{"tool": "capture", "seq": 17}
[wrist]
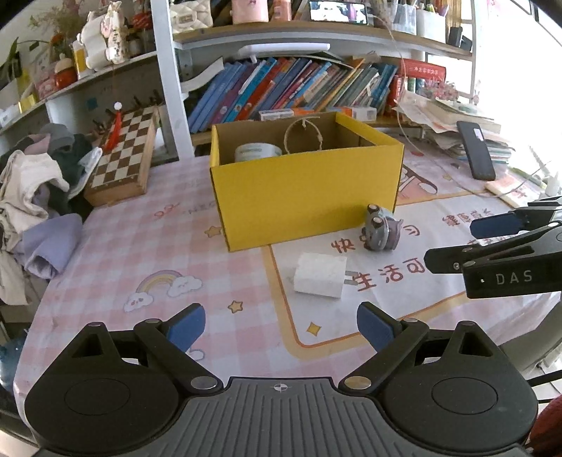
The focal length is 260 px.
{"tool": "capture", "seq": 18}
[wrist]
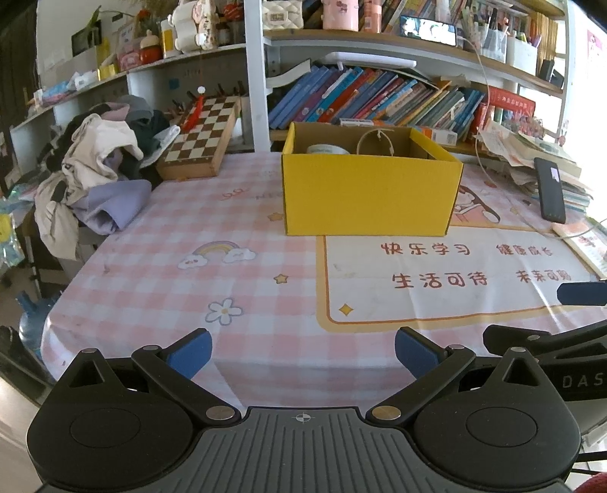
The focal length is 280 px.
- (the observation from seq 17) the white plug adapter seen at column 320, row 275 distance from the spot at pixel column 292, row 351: 3 inches
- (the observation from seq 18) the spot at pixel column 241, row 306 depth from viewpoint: 11 inches
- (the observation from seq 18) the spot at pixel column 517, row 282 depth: 12 inches
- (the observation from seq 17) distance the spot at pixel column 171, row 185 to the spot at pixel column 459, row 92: 38 inches
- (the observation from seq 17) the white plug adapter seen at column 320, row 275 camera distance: 10 inches
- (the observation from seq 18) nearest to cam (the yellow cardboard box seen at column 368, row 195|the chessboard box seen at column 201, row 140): the yellow cardboard box
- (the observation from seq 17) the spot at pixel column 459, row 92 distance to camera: 26 inches
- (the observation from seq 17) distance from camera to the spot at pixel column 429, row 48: 23 inches
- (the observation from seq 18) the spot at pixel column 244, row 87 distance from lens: 30 inches
